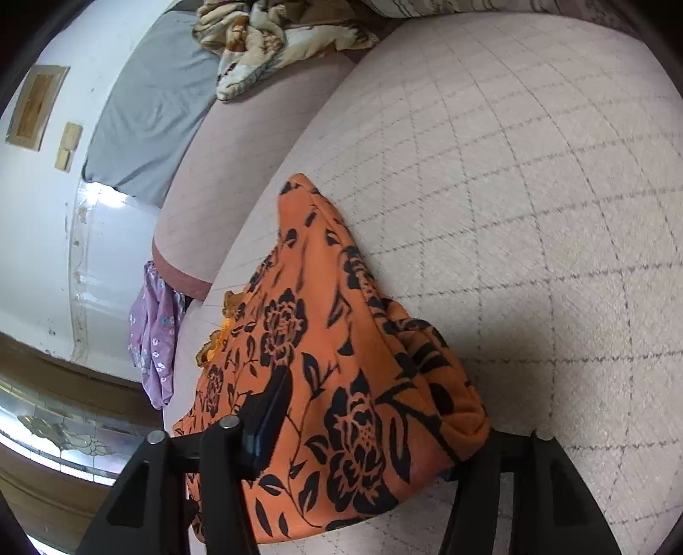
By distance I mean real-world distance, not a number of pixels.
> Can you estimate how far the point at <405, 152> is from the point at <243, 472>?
The point at <243, 472> and the point at <405, 152> are 22.2 cm apart.
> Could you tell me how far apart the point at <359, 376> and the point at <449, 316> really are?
The distance separating the point at <359, 376> and the point at <449, 316> is roughly 5.3 cm.
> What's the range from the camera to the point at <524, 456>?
In this image, the depth of the point at <524, 456> is roughly 5.9 cm.
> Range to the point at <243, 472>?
Looking through the camera, the point at <243, 472> is about 6.5 cm away.
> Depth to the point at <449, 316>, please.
The distance from the camera to the point at <449, 316> is 12.1 cm.
